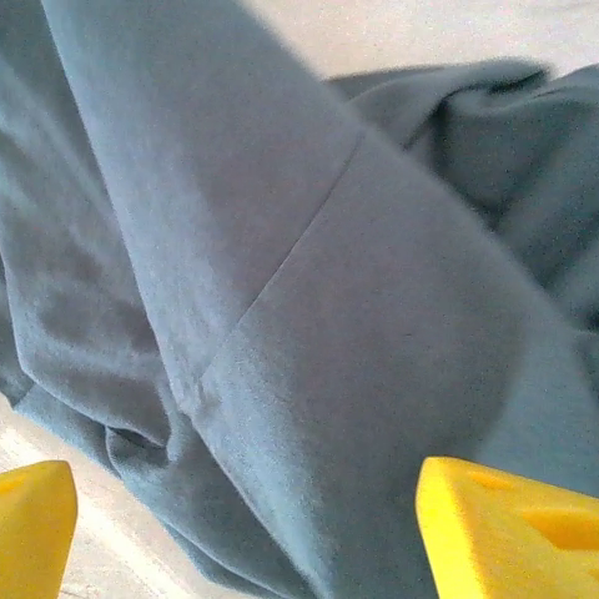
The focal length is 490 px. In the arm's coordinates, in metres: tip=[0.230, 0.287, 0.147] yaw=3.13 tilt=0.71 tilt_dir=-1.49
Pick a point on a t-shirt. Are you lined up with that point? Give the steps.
T-shirt: pixel (318, 326)
Where the gripper would land, going straight down: (267, 450)
Gap right in the picture ~ 0.018 m
Gap up in the picture ~ 0.036 m
Picture right, in the arm's axes = (cos(yaw), sin(yaw)) = (cos(3.13), sin(3.13)) = (-1.000, 0.012)
Picture up, in the arm's axes = (-sin(yaw), cos(yaw)) = (-0.012, -1.000)
Move = gap right * picture right + gap up * picture up = 0.018 * (-1.000, 0.012) + 0.036 * (-0.012, -1.000) = (-0.018, -0.036) m
Target = tip + move = (0.230, 0.287) + (-0.018, -0.036) = (0.212, 0.251) m
Length of the move = sqrt((-0.018)**2 + (-0.036)**2) = 0.040 m
Lined up (within 0.02 m)? 0.040 >= 0.02, so no
